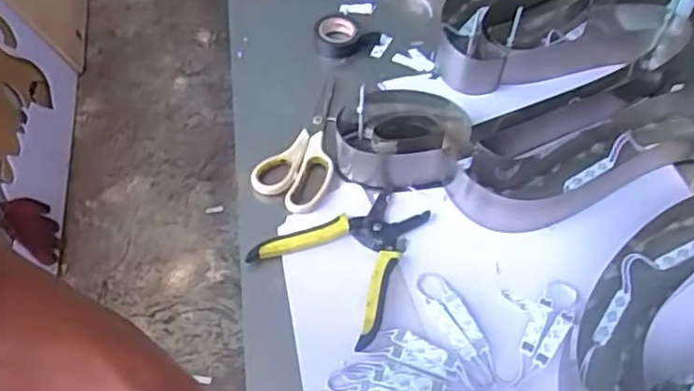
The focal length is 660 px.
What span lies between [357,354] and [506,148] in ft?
0.810

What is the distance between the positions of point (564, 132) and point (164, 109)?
1.429 metres

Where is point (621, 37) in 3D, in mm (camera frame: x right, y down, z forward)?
(310, -178, 740)

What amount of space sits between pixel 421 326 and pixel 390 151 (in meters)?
0.169

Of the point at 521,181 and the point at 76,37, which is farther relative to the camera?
the point at 76,37

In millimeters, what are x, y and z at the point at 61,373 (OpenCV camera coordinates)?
(-133, 83, 305)

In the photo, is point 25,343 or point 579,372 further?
point 579,372

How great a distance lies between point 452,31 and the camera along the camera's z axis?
0.798m

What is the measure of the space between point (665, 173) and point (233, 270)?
3.380 feet

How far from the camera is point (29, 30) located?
69.05 inches

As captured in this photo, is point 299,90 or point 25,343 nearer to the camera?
point 25,343

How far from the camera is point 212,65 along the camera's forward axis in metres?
1.913

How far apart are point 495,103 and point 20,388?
1.929 feet

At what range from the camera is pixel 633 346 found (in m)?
0.555

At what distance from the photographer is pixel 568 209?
2.069ft

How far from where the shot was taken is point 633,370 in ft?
1.778

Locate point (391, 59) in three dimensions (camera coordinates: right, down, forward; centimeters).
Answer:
(5.3, -16.3, 78.5)

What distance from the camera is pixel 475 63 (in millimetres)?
717

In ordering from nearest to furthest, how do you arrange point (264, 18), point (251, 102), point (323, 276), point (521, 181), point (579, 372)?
point (579, 372)
point (323, 276)
point (521, 181)
point (251, 102)
point (264, 18)

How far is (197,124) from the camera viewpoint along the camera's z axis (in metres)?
1.820

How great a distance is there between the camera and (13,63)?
1.654 metres

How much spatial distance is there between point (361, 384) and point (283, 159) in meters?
0.251

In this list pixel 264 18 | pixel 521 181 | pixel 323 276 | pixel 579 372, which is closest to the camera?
pixel 579 372
